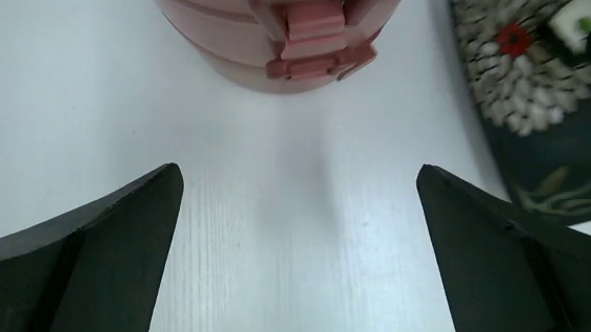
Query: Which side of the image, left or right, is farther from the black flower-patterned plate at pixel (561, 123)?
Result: left
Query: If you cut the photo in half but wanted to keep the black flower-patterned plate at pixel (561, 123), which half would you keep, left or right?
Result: right
